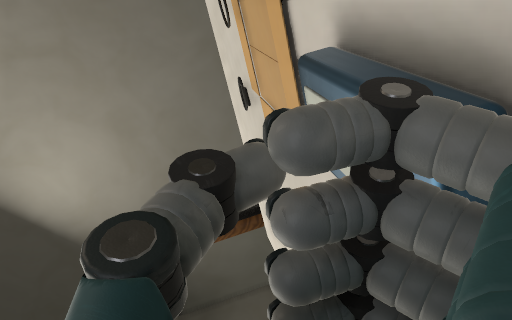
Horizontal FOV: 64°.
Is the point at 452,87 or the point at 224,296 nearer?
the point at 452,87

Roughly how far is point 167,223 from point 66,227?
132.94 inches

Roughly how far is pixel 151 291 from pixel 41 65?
2.983 metres

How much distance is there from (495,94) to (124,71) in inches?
112.75

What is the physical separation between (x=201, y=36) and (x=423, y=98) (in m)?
2.894

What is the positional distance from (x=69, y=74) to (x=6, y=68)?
1.211 feet

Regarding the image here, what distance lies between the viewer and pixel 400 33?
229 millimetres

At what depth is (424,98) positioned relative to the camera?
88 mm

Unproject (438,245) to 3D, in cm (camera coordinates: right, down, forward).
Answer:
(4.1, 1.9, 9.3)

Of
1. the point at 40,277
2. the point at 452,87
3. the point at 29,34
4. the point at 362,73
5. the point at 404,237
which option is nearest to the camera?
the point at 404,237

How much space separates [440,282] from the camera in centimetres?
10.5

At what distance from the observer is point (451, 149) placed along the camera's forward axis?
0.081 metres

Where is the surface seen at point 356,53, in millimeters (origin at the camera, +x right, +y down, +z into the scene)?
(71, -75, 292)

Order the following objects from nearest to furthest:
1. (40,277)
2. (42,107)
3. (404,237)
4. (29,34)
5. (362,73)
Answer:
(404,237) < (362,73) < (29,34) < (42,107) < (40,277)

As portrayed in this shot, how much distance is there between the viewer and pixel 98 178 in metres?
3.043

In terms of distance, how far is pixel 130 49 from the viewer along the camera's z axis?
9.039 feet

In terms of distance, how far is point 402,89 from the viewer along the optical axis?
0.300 feet

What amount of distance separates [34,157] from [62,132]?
0.268 metres

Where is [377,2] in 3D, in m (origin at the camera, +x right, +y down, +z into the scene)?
(0.071, -0.093, 0.243)

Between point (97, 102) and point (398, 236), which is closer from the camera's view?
point (398, 236)

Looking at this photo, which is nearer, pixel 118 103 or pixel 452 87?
pixel 452 87

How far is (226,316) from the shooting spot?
3.576m

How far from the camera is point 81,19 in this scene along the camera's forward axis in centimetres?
261.9
